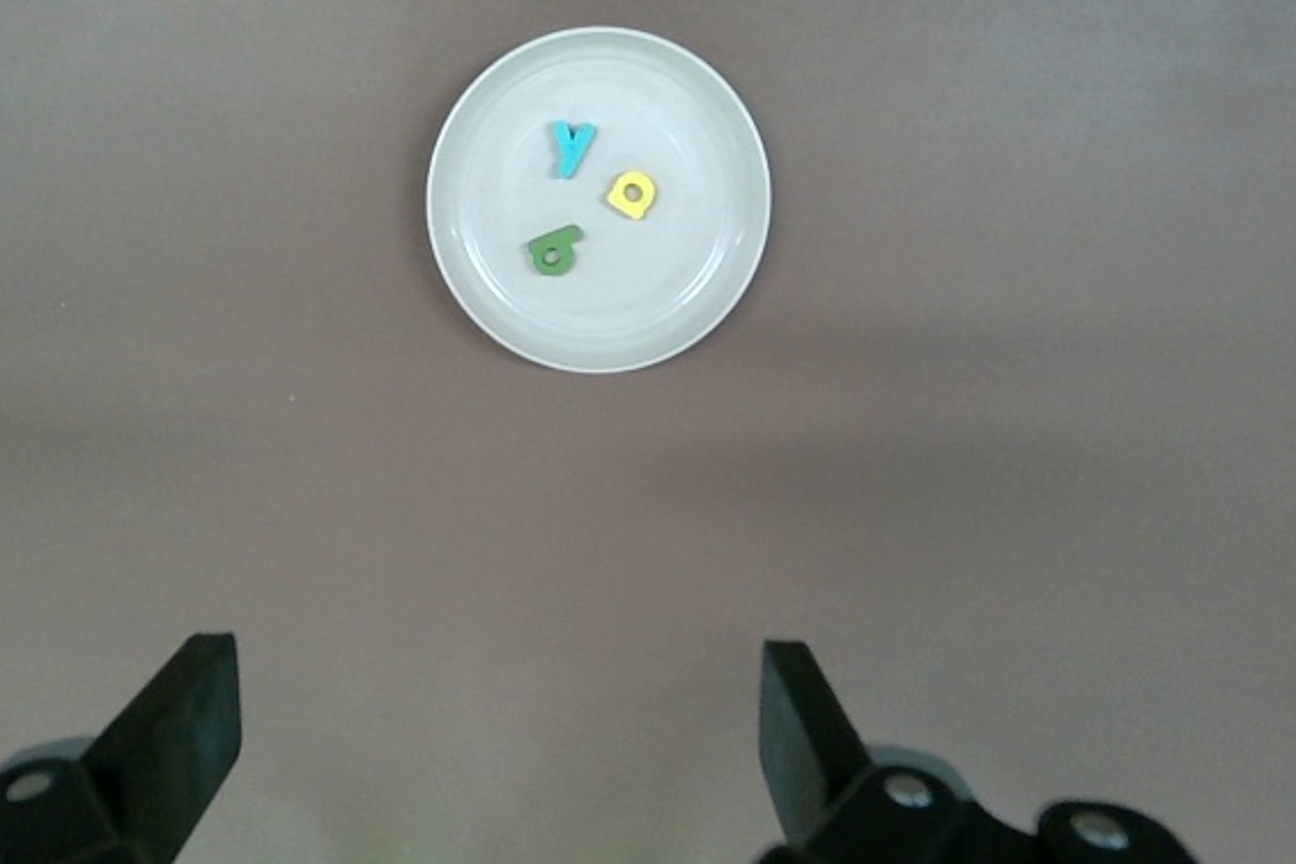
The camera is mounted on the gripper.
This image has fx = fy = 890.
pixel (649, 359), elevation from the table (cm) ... 2.1
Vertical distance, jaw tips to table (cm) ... 39.4
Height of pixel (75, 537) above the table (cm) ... 0.0
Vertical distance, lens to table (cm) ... 53.9
